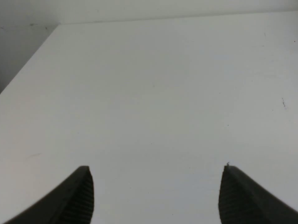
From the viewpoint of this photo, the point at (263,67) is 405 mm away.
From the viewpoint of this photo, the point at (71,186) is 96 mm away.
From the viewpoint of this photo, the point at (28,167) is 315 mm away.
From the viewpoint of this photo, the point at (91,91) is 408 mm away.
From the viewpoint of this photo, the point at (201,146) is 311 mm away.
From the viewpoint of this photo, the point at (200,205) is 259 mm away.
